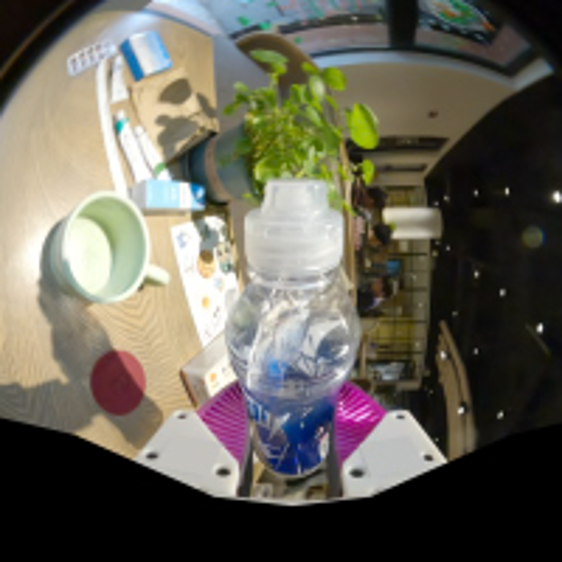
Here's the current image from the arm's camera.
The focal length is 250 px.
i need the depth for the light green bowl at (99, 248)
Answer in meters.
0.222 meters, roughly.
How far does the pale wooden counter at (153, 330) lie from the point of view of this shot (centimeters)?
Estimated at 31.0 centimeters.
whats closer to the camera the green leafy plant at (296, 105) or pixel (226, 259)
The green leafy plant at (296, 105) is in front.
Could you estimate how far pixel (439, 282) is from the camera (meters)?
5.096 meters, roughly.
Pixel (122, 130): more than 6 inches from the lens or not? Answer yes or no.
yes
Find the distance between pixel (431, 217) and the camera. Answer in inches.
Its depth is about 170.5 inches.
